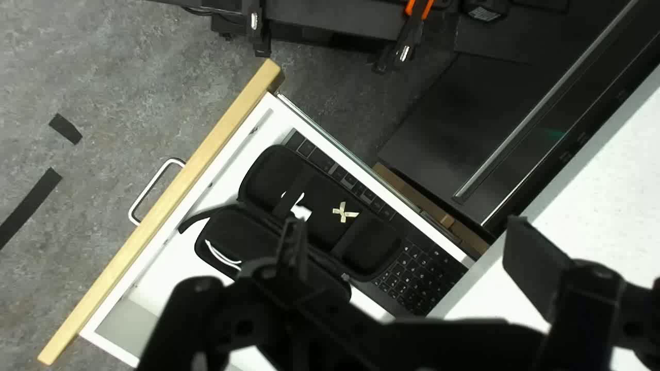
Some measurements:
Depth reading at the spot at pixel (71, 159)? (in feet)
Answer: Approximately 4.0ft.
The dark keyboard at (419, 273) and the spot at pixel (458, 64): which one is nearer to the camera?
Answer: It looks like the dark keyboard at (419, 273) is nearer.
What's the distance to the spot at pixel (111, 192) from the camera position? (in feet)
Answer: Depth: 4.1ft.
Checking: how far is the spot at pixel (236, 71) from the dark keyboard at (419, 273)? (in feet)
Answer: About 3.0ft apart.
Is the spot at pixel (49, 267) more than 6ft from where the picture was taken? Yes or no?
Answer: no
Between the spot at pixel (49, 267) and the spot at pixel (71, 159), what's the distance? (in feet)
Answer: About 1.2ft, straight-line.
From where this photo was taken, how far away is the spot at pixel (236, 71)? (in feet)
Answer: 3.9ft, roughly.
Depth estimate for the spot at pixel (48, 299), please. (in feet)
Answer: It's 4.2ft away.
